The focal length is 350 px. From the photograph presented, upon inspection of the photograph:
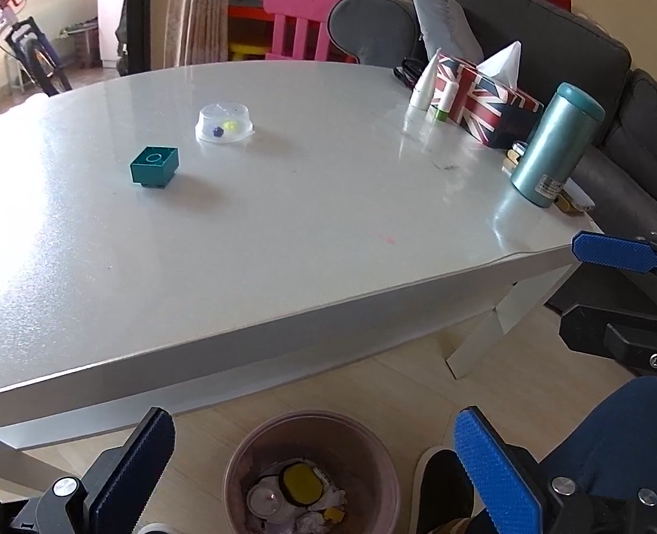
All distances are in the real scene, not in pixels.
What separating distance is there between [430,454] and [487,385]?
243 mm

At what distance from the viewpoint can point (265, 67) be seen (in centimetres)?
52.6

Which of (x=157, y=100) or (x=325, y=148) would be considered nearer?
(x=325, y=148)

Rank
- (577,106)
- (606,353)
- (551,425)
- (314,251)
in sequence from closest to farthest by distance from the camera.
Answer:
(606,353), (314,251), (577,106), (551,425)

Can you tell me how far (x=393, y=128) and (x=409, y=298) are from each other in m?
0.268

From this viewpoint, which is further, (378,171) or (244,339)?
(378,171)

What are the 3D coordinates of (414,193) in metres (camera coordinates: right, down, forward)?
(0.082, -0.071, 0.321)

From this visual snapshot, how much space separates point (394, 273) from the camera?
242mm

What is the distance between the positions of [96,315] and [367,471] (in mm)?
403

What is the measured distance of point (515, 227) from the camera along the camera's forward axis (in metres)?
0.330

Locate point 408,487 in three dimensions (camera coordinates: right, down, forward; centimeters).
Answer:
(15.2, 39.8, 53.2)

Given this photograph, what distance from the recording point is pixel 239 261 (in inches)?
8.80

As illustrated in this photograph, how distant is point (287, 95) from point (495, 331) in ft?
1.746

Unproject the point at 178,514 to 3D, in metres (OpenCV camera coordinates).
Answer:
(-0.251, 0.402, 0.428)

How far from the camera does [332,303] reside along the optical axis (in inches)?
8.47

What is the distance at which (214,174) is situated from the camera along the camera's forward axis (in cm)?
28.5

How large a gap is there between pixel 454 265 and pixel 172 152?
246 mm

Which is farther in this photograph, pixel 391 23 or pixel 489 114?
pixel 391 23

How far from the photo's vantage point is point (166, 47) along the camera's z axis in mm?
1166

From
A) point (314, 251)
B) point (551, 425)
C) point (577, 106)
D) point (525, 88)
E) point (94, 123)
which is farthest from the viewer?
point (525, 88)

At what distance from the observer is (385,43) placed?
71.3cm

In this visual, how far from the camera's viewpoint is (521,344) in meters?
0.818

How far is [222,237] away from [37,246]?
15.4 centimetres
